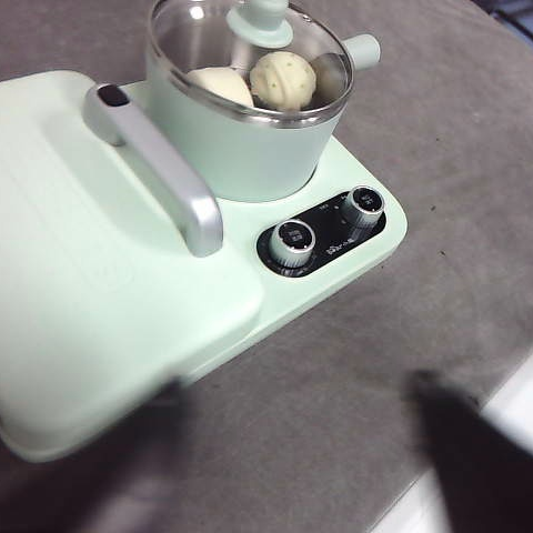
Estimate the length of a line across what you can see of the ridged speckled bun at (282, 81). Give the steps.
True size ≈ 5.4 cm
Opposite edges: (250, 81), (315, 81)
Apparent size = 315 - 250 = 65 px
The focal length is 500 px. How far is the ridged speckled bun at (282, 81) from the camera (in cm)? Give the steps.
Depth = focal length × true size / apparent size = 500 × 5.4 / 65 = 41.5 cm
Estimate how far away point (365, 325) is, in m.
0.448
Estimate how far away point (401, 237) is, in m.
0.443
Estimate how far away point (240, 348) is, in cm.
35.4
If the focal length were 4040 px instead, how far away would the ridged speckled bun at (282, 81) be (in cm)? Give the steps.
Depth = focal length × true size / apparent size = 4040 × 5.4 / 65 = 335.6 cm
